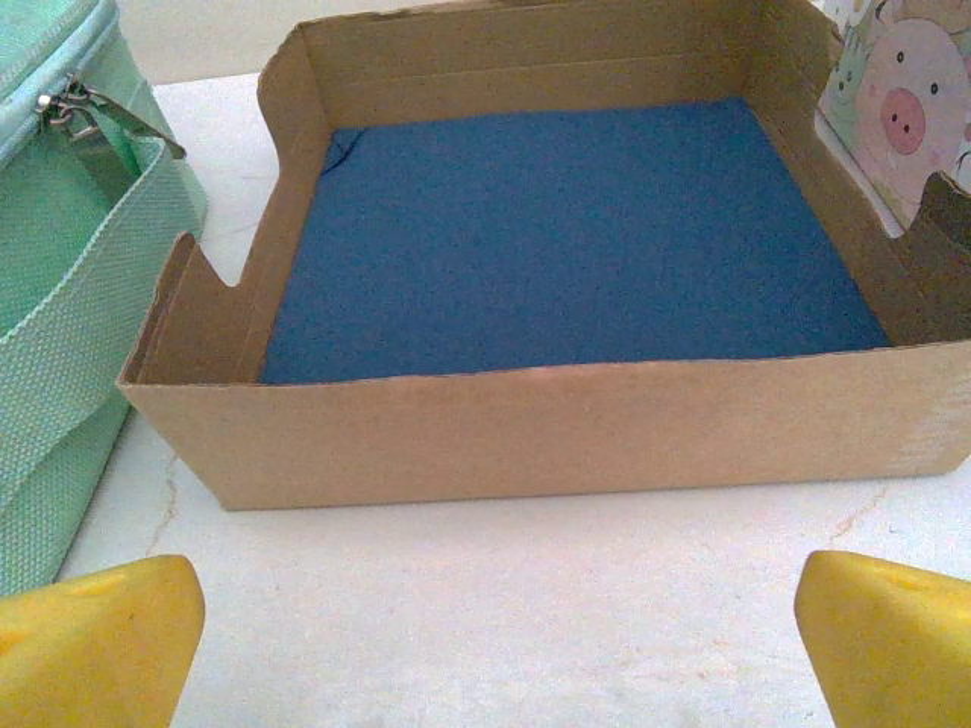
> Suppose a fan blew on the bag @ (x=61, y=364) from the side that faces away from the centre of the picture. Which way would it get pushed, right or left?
Right
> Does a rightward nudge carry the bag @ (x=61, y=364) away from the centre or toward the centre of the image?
Toward the centre
